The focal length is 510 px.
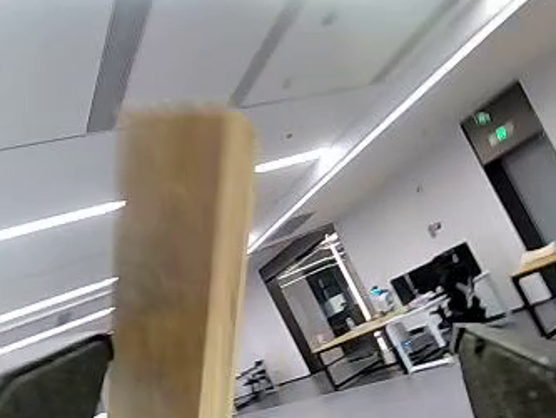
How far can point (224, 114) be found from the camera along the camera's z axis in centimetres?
10.3

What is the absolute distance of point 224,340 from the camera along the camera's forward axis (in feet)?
0.33

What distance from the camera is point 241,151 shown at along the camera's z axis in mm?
103

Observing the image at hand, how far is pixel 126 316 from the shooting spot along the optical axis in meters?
0.10

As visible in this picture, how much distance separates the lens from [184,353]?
0.319ft

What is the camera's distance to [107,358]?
91mm

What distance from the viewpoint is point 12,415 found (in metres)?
0.07

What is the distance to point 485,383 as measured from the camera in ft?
0.26
